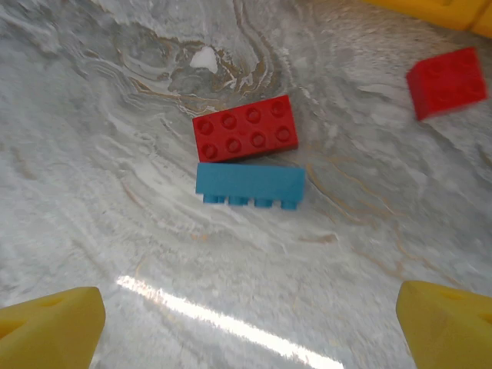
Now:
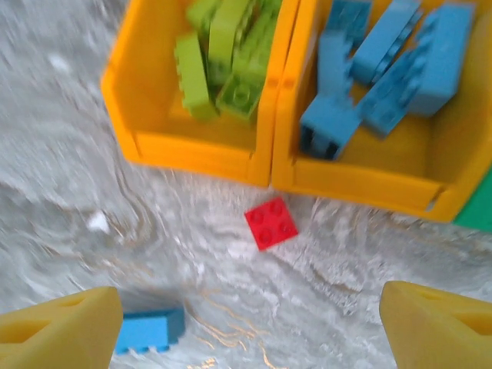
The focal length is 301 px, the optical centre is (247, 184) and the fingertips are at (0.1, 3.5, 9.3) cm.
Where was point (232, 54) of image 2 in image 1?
out of view
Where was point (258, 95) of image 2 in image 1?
out of view
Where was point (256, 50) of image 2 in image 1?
out of view
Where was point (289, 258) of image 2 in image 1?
[451, 134]
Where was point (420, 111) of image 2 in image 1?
out of view
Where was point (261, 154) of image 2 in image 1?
out of view
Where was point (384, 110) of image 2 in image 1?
out of view
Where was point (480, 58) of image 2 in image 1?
out of view
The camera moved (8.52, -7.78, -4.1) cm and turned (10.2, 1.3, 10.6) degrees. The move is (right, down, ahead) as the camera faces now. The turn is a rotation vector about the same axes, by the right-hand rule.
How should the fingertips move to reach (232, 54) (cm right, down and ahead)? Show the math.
In image 1: out of view, so can't triangulate
Depth by eye ≈ 23.8 cm
Right of the camera = (x − centre x) × depth ÷ focal length = (232 − 247) × 23.8 ÷ 301 = -1.2 cm
Down from the camera = (y − centre y) × depth ÷ focal length = (54 − 184) × 23.8 ÷ 301 = -10.3 cm
From the fingertips = (right, down, depth) − fingertips = (-1.2, -10.3, 23.8) − (0.1, 3.5, 9.3) = (-1.3, -13.8, 14.5) cm
Would closing now pinch that exact spot? no
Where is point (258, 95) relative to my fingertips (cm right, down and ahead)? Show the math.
In image 1: out of view, so can't triangulate
Depth by eye ≈ 23.8 cm
Right of the camera = (x − centre x) × depth ÷ focal length = (258 − 247) × 23.8 ÷ 301 = 0.9 cm
Down from the camera = (y − centre y) × depth ÷ focal length = (95 − 184) × 23.8 ÷ 301 = -7.0 cm
From the fingertips = (right, down, depth) − fingertips = (0.9, -7.0, 23.8) − (0.1, 3.5, 9.3) = (0.8, -10.5, 14.5) cm
Would closing now pinch that exact spot? no
